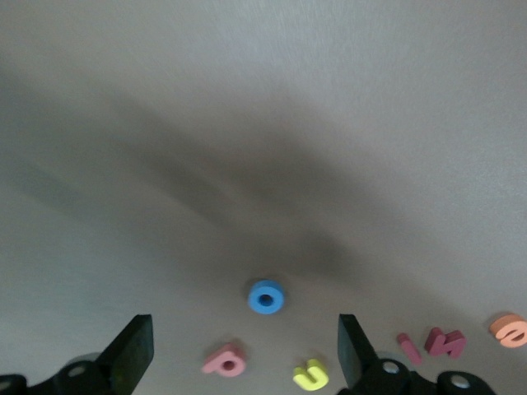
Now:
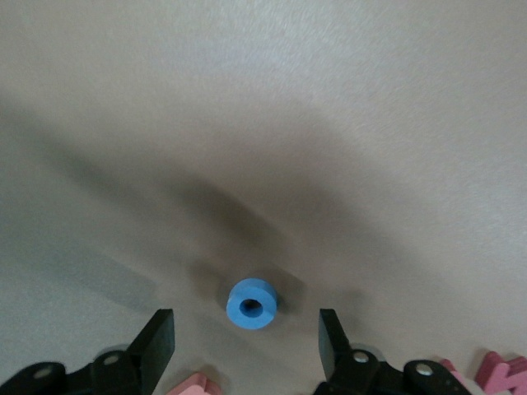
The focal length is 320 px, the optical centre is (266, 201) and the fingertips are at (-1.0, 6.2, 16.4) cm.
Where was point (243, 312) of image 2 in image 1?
[260, 303]
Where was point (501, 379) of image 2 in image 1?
[441, 346]
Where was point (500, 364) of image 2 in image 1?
[439, 336]
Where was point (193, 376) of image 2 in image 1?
[226, 345]
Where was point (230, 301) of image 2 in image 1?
[249, 296]
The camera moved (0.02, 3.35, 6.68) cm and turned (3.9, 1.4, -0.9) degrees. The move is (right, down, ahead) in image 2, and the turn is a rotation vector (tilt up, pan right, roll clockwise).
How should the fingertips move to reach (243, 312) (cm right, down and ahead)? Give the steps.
In image 1: (260, 303)
Lens distortion: small
Without the rotation = (260, 303) rotated by (-3.9, -1.4, 0.9) degrees = (250, 327)
Parallax in y = 327 - 312 = 15 px
Pixels from centre = 327 - 201 = 126 px
Depth = (focal length × move down - pixels from centre × move ahead) / parallax = (320 × 3.35 - 126 × 6.68) / 15 = (1072 - 841.68) / 15 = 230.32 / 15 = 15.4 cm
Right of the camera = (x - centre x) × depth / focal length = (243 - 266) × 15.4 / 320 = -1.1 cm
Down from the camera = (y - centre y) × depth / focal length = (312 - 201) × 15.4 / 320 = 5.3 cm
Offset = (right, down, depth) - fingertips = (-1.1, 5.3, 15.4) - (-1.0, 6.2, 16.4) = (-0.1, -0.9, -1.0) cm
Would the fingertips close on that exact spot? yes
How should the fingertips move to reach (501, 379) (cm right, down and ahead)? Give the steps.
In image 1: (441, 346)
Lens distortion: small
Without the rotation = (441, 346) rotated by (-3.9, -1.4, 0.9) degrees = (434, 374)
Parallax in x = 434 - 501 = -67 px
Pixels from centre = 434 - 266 = 168 px
Depth = (focal length × move right - pixels from centre × move ahead) / parallax = (320 × 0.02 - 168 × 6.68) / (-67) = (6.4 - 1122.24) / (-67) = -1115.84 / (-67) = 16.7 cm
Right of the camera = (x - centre x) × depth / focal length = (501 - 266) × 16.7 / 320 = 12.3 cm
Down from the camera = (y - centre y) × depth / focal length = (379 - 201) × 16.7 / 320 = 9.3 cm
Offset = (right, down, depth) - fingertips = (12.3, 9.3, 16.7) - (-1.0, 6.2, 16.4) = (13.3, 3.1, 0.3) cm
Would the fingertips close on that exact spot? no
